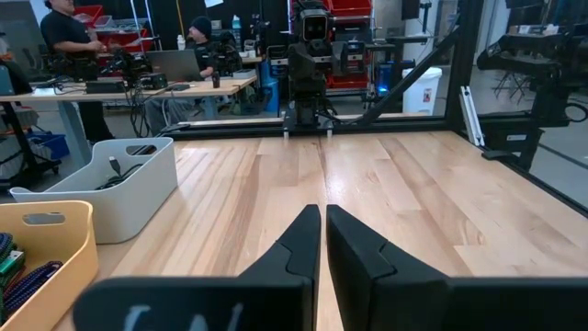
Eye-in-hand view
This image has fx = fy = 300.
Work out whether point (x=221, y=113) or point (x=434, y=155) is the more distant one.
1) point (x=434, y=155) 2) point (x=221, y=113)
2
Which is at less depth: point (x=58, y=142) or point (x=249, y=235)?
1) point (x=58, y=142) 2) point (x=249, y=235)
2
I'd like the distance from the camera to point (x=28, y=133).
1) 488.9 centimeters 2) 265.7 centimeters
2
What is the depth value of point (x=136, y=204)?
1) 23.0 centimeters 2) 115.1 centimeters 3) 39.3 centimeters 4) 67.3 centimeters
3
